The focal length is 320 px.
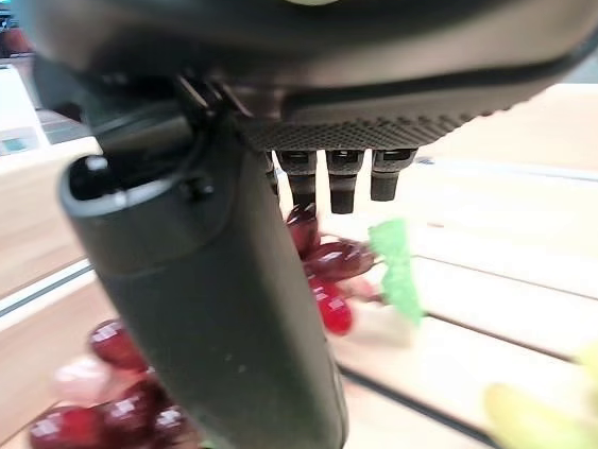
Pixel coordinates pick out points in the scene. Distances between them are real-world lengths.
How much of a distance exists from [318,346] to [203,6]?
0.072m

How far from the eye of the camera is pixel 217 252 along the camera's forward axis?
0.188ft

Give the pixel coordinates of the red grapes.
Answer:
(324, 276)

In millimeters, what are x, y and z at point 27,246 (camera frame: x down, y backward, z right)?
(12, -176, -147)

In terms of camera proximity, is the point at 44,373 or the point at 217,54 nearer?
the point at 217,54

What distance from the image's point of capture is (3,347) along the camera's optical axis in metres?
0.159

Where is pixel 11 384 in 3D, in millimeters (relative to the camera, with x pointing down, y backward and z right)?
(82, -162, -146)

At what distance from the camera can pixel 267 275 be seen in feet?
0.211

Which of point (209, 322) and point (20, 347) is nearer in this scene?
point (209, 322)

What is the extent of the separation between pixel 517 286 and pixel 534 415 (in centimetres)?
11.8

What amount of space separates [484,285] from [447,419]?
0.113m

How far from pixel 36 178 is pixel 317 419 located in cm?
19.3

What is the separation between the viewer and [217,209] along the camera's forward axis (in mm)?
56

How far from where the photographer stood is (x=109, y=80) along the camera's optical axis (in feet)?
0.171

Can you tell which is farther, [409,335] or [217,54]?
[409,335]

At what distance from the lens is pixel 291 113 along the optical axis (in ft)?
0.187

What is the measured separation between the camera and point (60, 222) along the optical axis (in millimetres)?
187

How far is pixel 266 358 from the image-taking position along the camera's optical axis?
0.229 feet
